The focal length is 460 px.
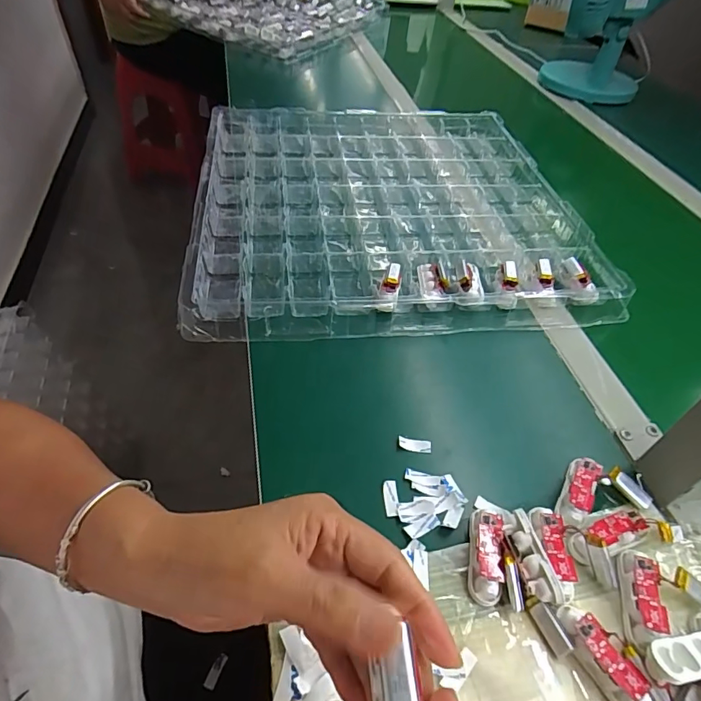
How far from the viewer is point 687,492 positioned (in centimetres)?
33.8

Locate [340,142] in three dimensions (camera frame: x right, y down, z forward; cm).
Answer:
(-1.5, -31.8, 70.2)

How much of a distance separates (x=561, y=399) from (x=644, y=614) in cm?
17.9

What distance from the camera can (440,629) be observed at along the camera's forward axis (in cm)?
19.5

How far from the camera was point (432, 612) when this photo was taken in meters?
0.198

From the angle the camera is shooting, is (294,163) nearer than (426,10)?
Yes

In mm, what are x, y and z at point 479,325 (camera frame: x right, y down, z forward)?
(132, -26, 469)

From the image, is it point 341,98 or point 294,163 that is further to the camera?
point 341,98

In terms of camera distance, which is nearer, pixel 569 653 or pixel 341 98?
pixel 569 653

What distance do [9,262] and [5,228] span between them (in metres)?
0.176

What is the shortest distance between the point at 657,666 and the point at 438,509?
14.7 centimetres

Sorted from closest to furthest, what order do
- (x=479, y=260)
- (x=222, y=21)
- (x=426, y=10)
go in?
1. (x=479, y=260)
2. (x=222, y=21)
3. (x=426, y=10)

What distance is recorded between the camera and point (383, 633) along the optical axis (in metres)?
0.175

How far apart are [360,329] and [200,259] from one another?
0.585 ft

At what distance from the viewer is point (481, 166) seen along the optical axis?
682 millimetres

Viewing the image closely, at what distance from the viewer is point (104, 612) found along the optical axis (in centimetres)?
36.6

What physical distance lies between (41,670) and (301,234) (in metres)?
0.462

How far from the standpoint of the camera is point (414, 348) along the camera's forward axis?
0.452 metres

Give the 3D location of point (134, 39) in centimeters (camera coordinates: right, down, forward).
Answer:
(-69.0, -99.4, 145.8)

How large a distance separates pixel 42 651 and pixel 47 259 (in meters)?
1.671

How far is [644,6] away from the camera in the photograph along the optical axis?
0.857 m

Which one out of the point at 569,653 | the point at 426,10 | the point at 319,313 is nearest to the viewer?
the point at 569,653

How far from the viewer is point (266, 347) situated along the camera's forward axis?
436mm
